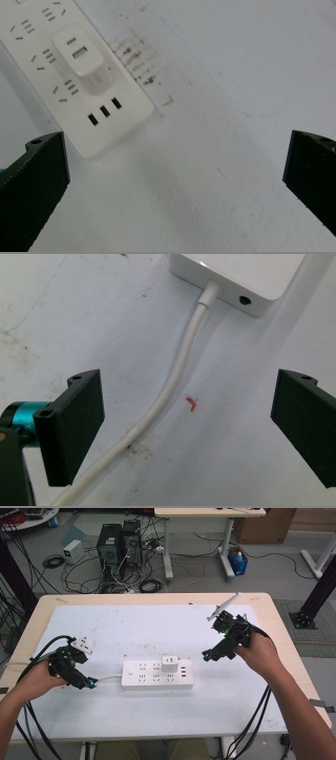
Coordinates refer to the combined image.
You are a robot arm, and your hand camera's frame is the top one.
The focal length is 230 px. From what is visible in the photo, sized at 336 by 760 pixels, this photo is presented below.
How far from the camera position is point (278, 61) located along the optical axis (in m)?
0.285

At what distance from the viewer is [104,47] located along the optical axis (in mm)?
233

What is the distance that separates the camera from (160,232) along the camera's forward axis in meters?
0.228

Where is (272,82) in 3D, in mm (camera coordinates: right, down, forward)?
(122, -51, 278)

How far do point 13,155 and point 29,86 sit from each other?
0.078m

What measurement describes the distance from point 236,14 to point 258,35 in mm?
39

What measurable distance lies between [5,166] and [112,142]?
4.69 inches

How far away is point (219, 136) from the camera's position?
0.256m

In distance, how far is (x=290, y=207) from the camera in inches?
9.76

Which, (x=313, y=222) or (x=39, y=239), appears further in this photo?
(x=313, y=222)

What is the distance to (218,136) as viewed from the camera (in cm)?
25.6

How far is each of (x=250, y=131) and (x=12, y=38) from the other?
27.4 cm

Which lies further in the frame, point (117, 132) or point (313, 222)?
point (313, 222)

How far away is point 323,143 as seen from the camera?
0.083m

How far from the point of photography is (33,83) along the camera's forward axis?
21.6 cm

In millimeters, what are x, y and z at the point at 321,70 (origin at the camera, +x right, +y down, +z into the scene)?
(185, -66, 288)

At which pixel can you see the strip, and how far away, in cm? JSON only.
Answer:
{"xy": [41, 63], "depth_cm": 22.1}

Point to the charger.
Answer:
(82, 60)
